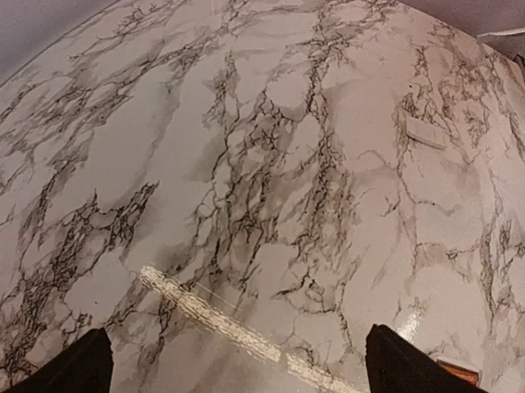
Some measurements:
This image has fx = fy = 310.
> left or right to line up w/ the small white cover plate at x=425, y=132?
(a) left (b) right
b
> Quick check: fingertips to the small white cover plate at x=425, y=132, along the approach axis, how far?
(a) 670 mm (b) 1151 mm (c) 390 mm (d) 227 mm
d
